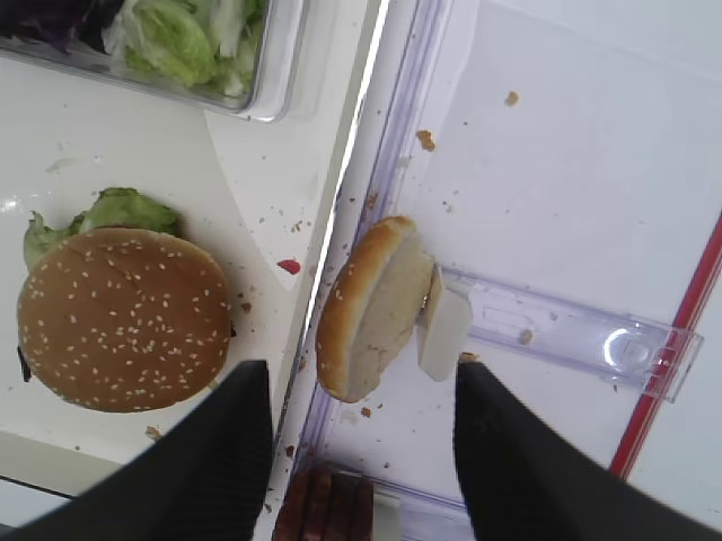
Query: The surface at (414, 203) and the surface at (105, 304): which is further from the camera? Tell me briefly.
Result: The surface at (414, 203) is more distant.
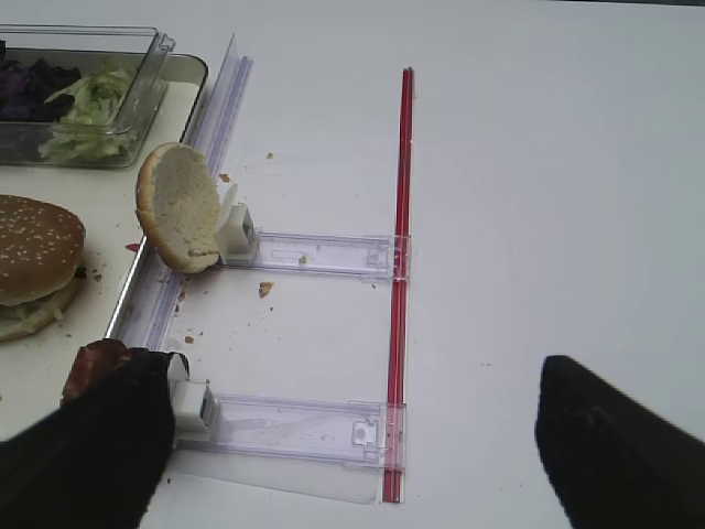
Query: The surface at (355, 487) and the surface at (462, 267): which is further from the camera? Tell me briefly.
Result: The surface at (462, 267) is more distant.
